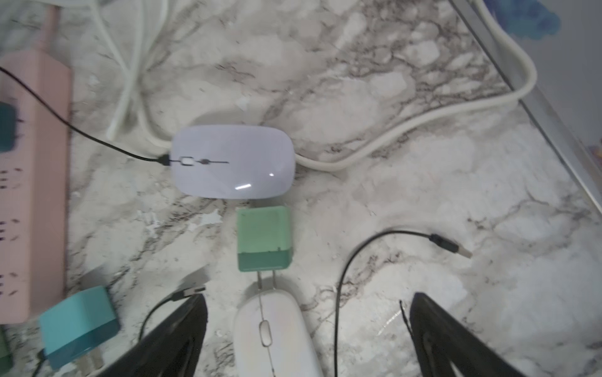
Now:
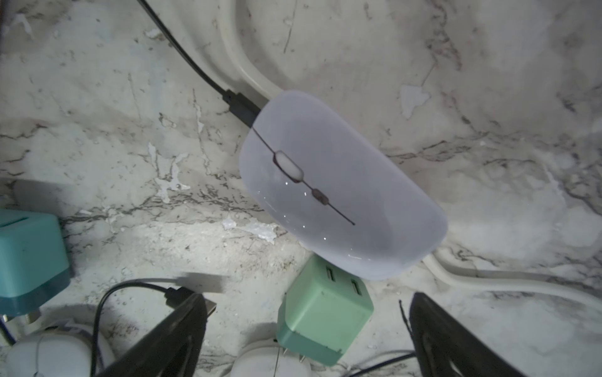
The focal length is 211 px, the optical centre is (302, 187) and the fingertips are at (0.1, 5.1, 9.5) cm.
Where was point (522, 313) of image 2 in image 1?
[416, 154]
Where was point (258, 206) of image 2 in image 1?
[202, 206]
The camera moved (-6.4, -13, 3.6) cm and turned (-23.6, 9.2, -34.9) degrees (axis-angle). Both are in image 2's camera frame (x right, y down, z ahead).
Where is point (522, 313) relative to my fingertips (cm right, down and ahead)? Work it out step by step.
Same point in image 1: (416, 154)
Lens distortion: small
With the camera's turn undone = (416, 154) rotated by (23.6, -9.2, 34.9) degrees = (408, 133)
Disparity in y = 133 - 313 = -180 px
Pixels from centre = 133 - 187 = -54 px
Depth = (focal length * move down - pixels from centre * move ahead) / disparity = (211 * (-13) - (-54) * 3.6) / (-180) = (-2743 - (-194.4)) / (-180) = -2548.6 / (-180) = 14.2 cm
Right of the camera ~ 14.9 cm
Down from the camera ~ 7.9 cm
From the fingertips = (right, down, depth) - fingertips = (14.9, 7.9, 14.2) - (0.1, 5.1, 9.5) = (14.8, 2.8, 4.7) cm
Is that point where the fingertips would close? no
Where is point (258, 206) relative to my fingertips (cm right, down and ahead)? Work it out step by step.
Same point in image 1: (202, 206)
Lens distortion: small
With the camera's turn undone = (202, 206) rotated by (23.6, -9.2, 34.9) degrees = (181, 30)
Disparity in y = 30 - 206 = -176 px
Pixels from centre = 30 - 187 = -157 px
Depth = (focal length * move down - pixels from centre * move ahead) / disparity = (211 * (-13) - (-157) * 3.6) / (-176) = (-2743 - (-565.2)) / (-176) = -2177.8 / (-176) = 12.4 cm
Right of the camera = (x - centre x) * depth / focal length = (258 - 302) * 12.4 / 211 = -2.6 cm
Down from the camera = (y - centre y) * depth / focal length = (206 - 187) * 12.4 / 211 = 1.1 cm
From the fingertips = (right, down, depth) - fingertips = (-2.6, 1.1, 12.4) - (0.1, 5.1, 9.5) = (-2.7, -4.0, 2.9) cm
Is that point where the fingertips would close? no
